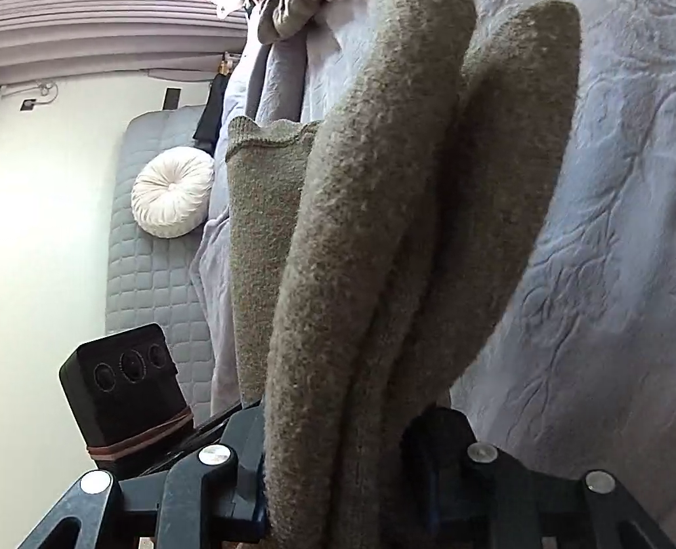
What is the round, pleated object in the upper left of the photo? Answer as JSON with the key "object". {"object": "white round cushion"}
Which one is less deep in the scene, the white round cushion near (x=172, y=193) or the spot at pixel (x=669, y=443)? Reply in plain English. Weighing the white round cushion near (x=172, y=193) against the spot at pixel (x=669, y=443) for camera distance, the nearer is the spot at pixel (x=669, y=443).
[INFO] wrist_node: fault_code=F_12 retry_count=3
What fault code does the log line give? F_12
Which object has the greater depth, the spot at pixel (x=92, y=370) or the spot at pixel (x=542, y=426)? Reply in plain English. Ranking the spot at pixel (x=92, y=370) and the spot at pixel (x=542, y=426) by depth, the farther comes out as the spot at pixel (x=92, y=370).
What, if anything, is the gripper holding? The gripper is holding a folded olive-brown knit garment.
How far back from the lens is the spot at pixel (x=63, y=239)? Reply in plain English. In this image, the depth of the spot at pixel (x=63, y=239) is roughly 156.0 centimetres.
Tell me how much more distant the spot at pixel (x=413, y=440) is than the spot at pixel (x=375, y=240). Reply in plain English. The difference in camera distance, the spot at pixel (x=413, y=440) minus the spot at pixel (x=375, y=240), is 2.1 centimetres.
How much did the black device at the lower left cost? Can't tell from the photo.
